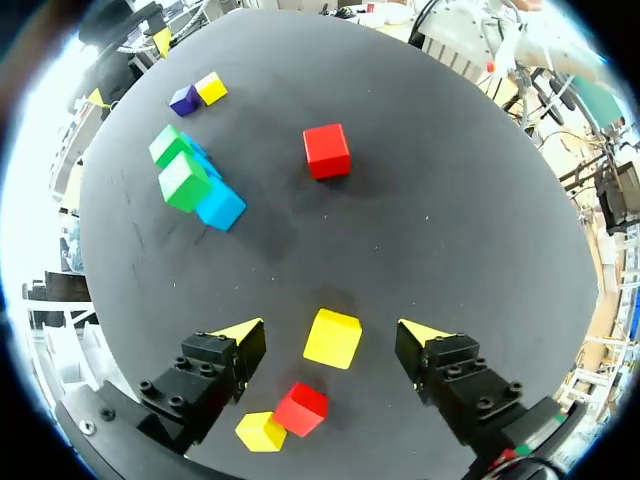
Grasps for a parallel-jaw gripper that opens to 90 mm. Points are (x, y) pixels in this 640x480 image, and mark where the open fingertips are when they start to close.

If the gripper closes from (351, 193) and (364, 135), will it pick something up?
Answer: No

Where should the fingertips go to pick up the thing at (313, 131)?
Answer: [[296, 164], [358, 152]]

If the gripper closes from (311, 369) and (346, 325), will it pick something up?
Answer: No

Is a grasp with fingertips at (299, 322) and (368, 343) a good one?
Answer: Yes

